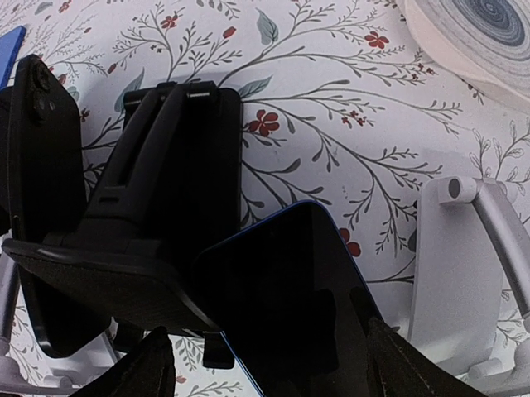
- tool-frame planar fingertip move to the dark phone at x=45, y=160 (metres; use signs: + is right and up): (-0.10, 0.06)
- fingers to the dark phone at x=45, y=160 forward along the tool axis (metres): 0.04
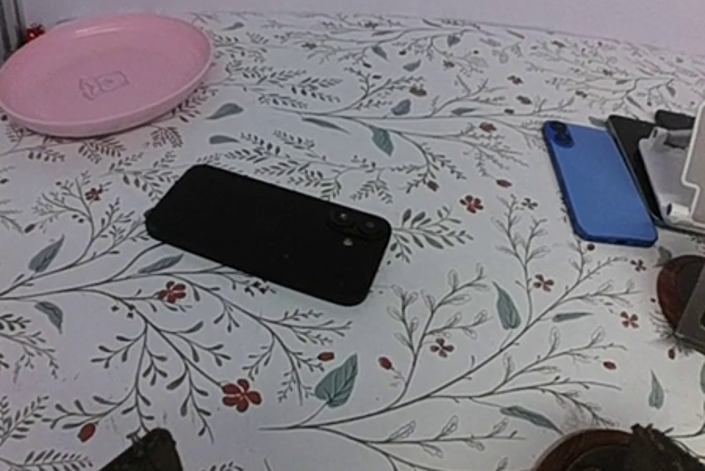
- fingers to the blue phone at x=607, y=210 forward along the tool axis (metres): 0.28
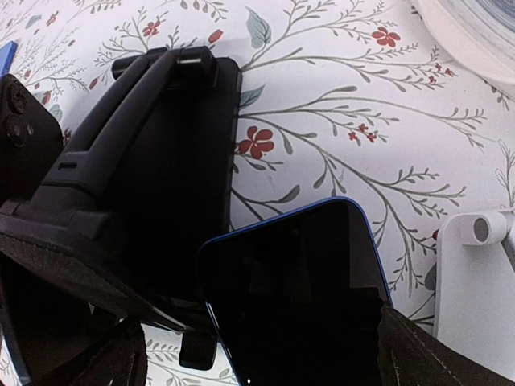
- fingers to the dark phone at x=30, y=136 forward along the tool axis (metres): 0.04
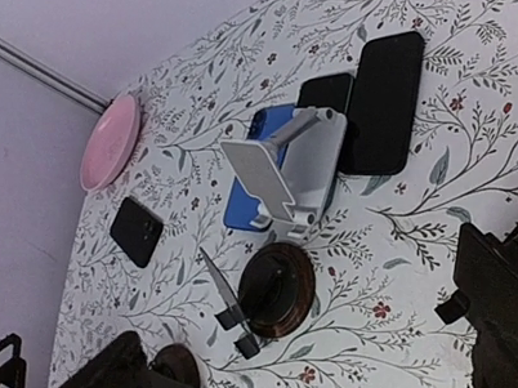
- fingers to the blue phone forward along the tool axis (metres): 0.32
